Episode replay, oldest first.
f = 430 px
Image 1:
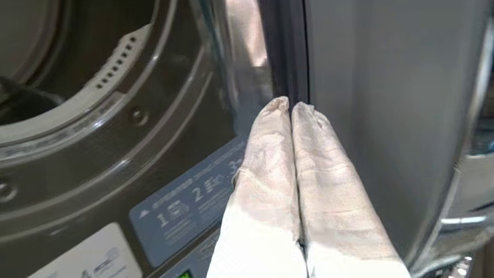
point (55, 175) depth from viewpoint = 476 mm
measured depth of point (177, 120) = 560 mm
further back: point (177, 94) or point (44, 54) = point (44, 54)
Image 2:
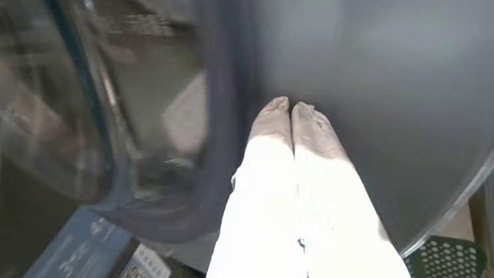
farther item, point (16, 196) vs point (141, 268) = point (141, 268)
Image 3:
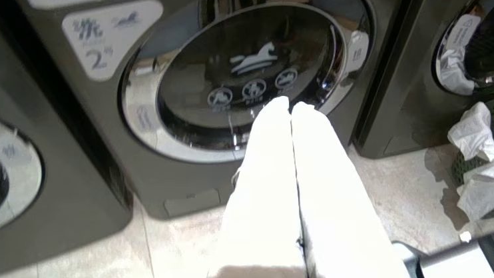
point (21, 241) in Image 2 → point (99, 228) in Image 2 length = 111 mm
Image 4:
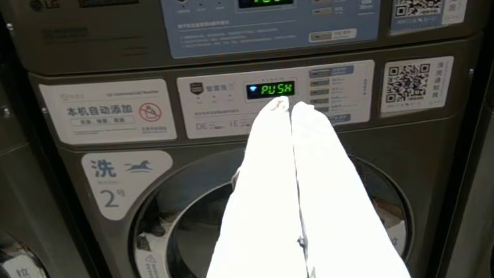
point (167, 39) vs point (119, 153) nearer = point (167, 39)
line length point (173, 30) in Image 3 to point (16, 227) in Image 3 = 719 mm
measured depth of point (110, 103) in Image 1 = 520 mm
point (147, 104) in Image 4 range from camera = 651 mm
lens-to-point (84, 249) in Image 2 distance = 577 mm
